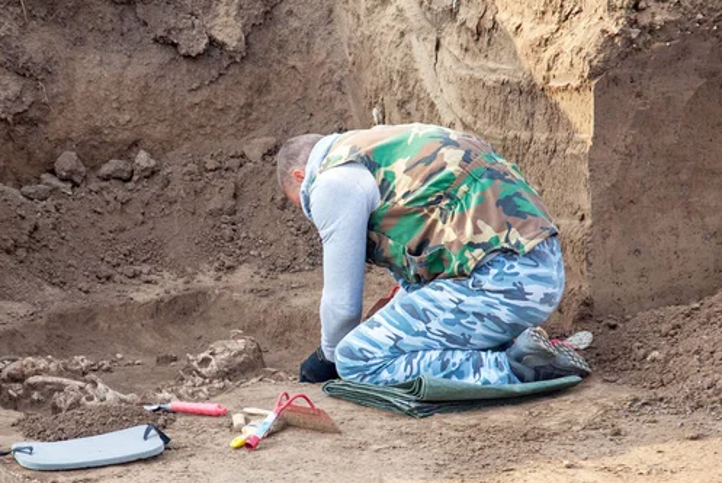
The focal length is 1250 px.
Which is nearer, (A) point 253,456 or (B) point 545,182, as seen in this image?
(A) point 253,456

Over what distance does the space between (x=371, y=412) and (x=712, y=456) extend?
126cm

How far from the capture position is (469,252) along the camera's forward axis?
4581 mm

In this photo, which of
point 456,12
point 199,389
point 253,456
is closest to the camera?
point 253,456

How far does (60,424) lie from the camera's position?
4450 mm

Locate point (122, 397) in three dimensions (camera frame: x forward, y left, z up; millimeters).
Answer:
(4976, 946, -620)

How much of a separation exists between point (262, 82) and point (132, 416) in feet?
10.5

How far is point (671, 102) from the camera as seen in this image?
17.3 ft

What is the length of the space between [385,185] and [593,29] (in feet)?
4.00

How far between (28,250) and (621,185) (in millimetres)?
3229

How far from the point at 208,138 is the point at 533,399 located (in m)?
3.30

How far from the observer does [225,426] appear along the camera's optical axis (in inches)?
176

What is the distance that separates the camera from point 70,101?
700cm

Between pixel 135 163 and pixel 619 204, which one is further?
pixel 135 163

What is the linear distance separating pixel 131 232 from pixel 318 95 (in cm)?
134

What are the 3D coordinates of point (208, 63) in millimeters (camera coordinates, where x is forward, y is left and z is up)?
(7156, 869, 1014)

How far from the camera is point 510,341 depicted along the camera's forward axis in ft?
15.7

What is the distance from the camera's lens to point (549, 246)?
15.2 ft

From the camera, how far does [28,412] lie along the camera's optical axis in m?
5.10

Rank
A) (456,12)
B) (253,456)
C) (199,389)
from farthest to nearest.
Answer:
(456,12) > (199,389) > (253,456)

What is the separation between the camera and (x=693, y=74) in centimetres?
526

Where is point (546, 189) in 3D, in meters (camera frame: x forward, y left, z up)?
(5.55, -0.83, 0.23)

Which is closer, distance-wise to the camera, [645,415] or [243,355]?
[645,415]
